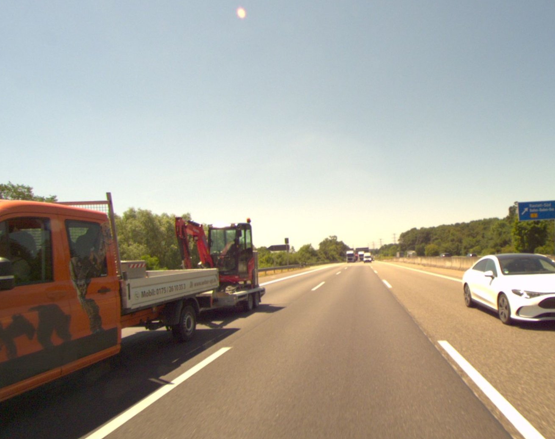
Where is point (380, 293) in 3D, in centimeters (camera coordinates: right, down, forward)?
(461, 315, 1593)

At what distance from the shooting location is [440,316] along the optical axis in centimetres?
927

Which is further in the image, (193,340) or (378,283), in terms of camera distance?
(378,283)

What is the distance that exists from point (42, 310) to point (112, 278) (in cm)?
123

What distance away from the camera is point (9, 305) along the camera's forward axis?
4.11 meters

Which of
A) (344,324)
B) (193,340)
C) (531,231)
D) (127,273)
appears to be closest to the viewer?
(127,273)

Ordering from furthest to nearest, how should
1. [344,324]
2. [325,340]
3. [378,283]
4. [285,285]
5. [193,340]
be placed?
[285,285] → [378,283] → [344,324] → [193,340] → [325,340]

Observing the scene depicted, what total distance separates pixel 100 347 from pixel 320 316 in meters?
6.23

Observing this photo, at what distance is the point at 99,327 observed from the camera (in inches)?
212

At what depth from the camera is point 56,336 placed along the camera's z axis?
478 cm

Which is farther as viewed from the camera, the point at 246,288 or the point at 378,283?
the point at 378,283

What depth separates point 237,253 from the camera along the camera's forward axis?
39.8 ft

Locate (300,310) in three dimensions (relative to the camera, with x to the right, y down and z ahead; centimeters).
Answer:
(84, 282, 1182)

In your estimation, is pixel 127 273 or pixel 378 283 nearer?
pixel 127 273

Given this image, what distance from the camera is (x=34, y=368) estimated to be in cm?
442

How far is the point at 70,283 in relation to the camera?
16.8 feet

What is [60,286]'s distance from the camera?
4.96 m

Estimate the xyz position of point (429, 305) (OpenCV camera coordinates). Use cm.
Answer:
(483, 267, 1113)

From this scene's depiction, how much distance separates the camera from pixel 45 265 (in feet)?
20.3

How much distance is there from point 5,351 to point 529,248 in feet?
255

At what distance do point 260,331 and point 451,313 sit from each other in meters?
5.05

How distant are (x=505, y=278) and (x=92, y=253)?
988 cm

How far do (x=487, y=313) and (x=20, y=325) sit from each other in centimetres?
956
